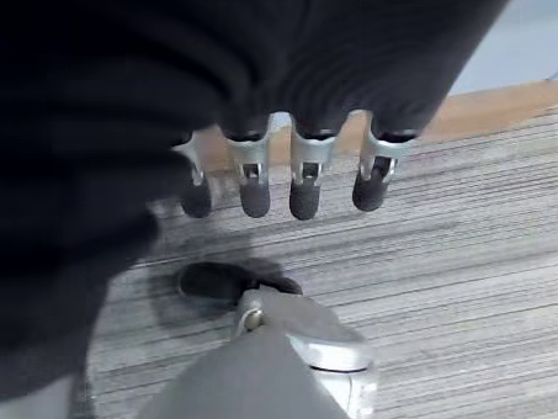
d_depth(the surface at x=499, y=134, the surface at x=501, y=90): 0.153 m
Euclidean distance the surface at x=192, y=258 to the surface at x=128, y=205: 0.552 m
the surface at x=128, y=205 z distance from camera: 0.069 m
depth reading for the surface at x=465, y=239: 0.624 m
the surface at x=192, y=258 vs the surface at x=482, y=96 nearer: the surface at x=482, y=96
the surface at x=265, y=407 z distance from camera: 0.123 m
